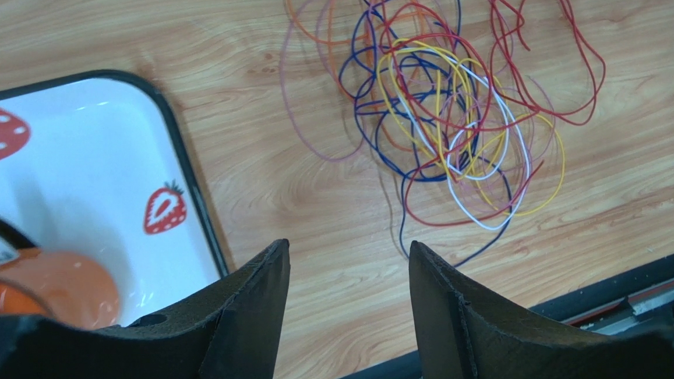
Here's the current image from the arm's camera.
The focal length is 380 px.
Of the gripper's left or right sides in the wrist camera view, which one lacks the orange mug @ (54, 283)?
=> Right.
If something struck the orange mug @ (54, 283) on its right as seen in the photo, would the orange mug @ (54, 283) move toward the edge or the middle of the frame?
=> The edge.
